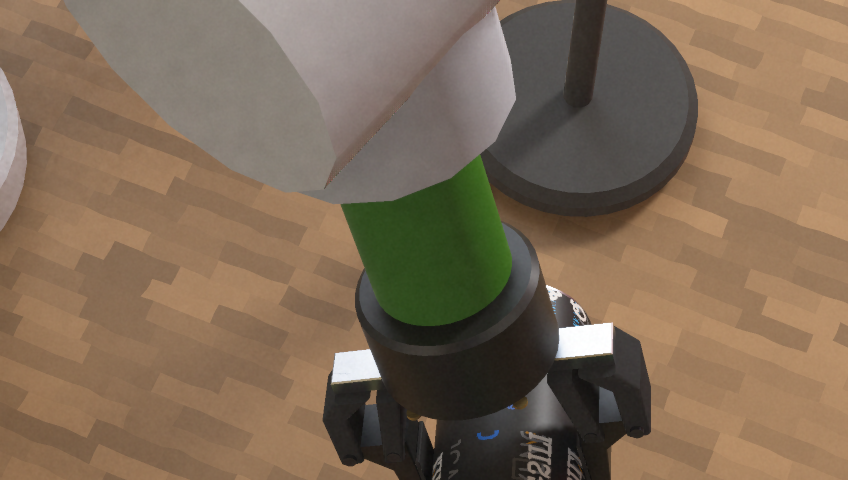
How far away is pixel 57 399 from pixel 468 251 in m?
0.356

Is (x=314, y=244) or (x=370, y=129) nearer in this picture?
(x=370, y=129)

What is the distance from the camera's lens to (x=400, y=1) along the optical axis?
55.9cm

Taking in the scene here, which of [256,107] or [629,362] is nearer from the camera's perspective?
[256,107]

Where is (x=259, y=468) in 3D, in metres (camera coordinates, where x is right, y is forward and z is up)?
(-0.070, 0.957, -0.097)

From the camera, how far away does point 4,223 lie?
100.3 cm

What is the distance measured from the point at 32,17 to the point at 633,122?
11.26 inches

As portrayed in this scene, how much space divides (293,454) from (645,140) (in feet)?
0.699

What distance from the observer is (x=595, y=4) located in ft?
3.142

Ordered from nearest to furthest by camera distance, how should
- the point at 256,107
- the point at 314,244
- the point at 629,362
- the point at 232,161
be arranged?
the point at 256,107 < the point at 232,161 < the point at 629,362 < the point at 314,244

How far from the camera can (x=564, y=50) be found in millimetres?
1035

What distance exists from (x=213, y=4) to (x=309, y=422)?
17.42 inches

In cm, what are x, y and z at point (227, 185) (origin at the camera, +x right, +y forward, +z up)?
(-8.9, 102.0, 2.5)

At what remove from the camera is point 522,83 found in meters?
1.026

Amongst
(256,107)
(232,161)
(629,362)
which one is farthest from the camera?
(629,362)

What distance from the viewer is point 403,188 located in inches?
24.35

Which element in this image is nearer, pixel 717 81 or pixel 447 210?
pixel 447 210

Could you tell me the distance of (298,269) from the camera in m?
1.001

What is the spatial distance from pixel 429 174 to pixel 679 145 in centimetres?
41.3

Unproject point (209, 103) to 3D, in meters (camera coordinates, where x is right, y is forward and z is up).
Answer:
(-0.056, 0.594, 0.036)

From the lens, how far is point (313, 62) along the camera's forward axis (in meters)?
0.545

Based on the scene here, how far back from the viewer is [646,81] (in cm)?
102.8
